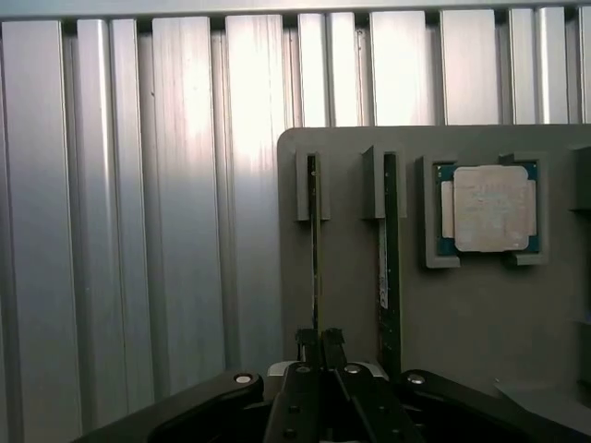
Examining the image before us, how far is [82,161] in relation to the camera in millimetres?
197

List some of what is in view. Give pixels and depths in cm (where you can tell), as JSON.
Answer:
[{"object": "square silver processor chip", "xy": [490, 207], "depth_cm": 18.0}, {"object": "ram", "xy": [318, 241]}, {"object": "like green memory stick", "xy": [389, 257], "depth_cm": 17.5}, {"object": "ribbed bare aluminium table", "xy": [185, 232], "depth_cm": 19.8}, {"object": "flat grey plastic holder plate", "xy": [351, 277], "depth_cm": 19.2}]

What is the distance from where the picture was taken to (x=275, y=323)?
197 mm

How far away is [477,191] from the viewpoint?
18.0cm

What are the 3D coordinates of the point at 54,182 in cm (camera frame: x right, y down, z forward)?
(-13.1, -2.4, 19.5)

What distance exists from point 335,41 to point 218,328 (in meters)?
0.171

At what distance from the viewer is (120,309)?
7.74 inches

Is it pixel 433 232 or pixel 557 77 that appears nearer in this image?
pixel 433 232

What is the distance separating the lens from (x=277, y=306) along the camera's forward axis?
0.646 feet

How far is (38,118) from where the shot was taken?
195mm

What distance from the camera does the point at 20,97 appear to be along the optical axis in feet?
0.641

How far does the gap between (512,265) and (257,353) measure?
0.146m

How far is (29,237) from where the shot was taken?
0.195m

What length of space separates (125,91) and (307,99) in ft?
0.329

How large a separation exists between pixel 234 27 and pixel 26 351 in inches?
8.27

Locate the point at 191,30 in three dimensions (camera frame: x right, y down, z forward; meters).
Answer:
(-0.057, -0.108, 0.199)
